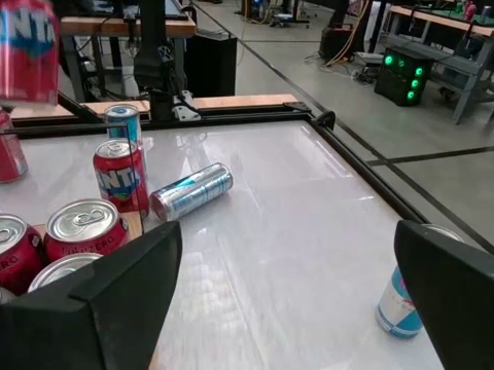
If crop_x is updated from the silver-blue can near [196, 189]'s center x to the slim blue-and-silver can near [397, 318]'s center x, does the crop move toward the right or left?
right
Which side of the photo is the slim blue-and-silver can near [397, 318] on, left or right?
right
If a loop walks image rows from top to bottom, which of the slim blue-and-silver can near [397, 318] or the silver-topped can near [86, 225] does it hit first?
the silver-topped can
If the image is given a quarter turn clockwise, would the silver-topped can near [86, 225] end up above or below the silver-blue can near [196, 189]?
above
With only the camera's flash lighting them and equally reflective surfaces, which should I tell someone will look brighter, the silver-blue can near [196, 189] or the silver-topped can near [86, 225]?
the silver-topped can
